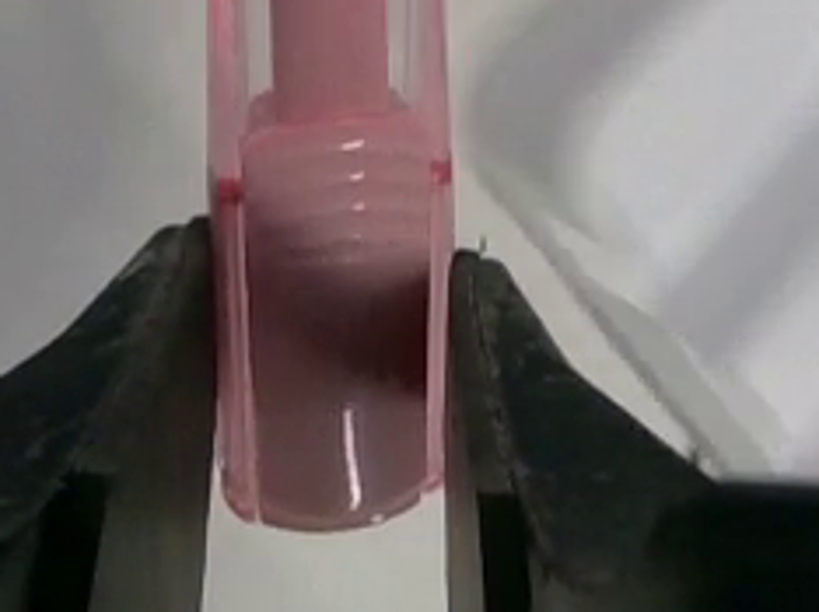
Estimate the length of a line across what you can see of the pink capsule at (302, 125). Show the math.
True size ≈ 2.3 cm
Opposite edges: (211, 125), (446, 125)
Apparent size = 446 - 211 = 235 px
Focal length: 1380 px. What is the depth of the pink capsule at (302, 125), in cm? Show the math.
Depth = focal length * true size / apparent size = 1380 * 2.3 / 235 = 13.5 cm
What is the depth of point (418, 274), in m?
0.135
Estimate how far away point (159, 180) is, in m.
0.247
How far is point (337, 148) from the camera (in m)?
0.130
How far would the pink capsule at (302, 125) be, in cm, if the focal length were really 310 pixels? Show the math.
Depth = focal length * true size / apparent size = 310 * 2.3 / 235 = 3.0 cm
